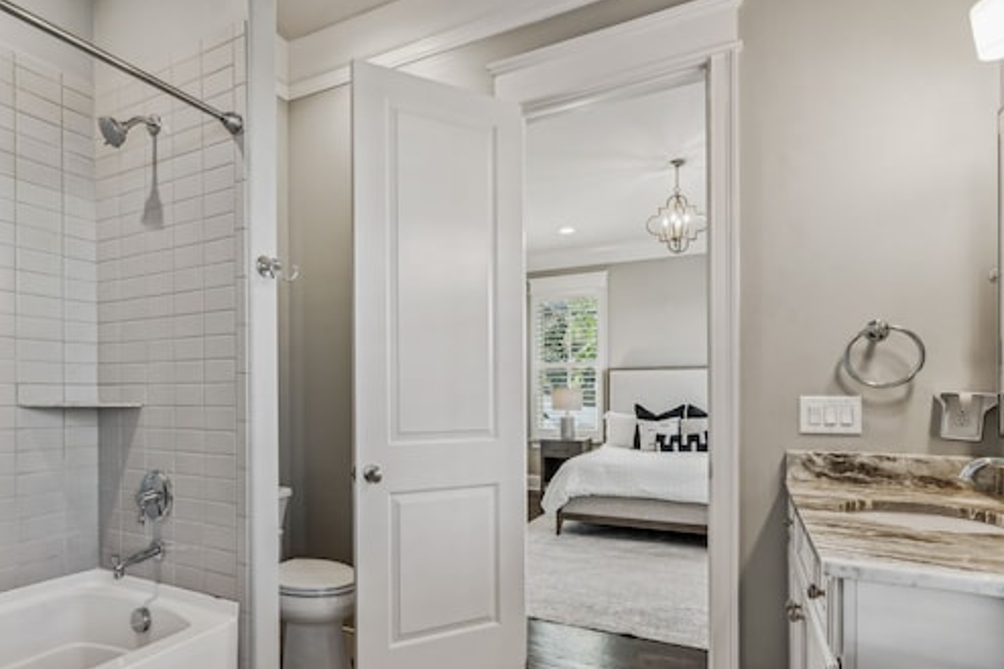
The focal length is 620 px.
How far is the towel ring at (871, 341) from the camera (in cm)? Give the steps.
Edges: (841, 355), (927, 355)
Physical span ≈ 27.1 cm
Span in pixels = 927 - 841 = 86 px
Distance = focal length * physical span / span in pixels = 620 * 27.1 / 86 = 195.4 cm
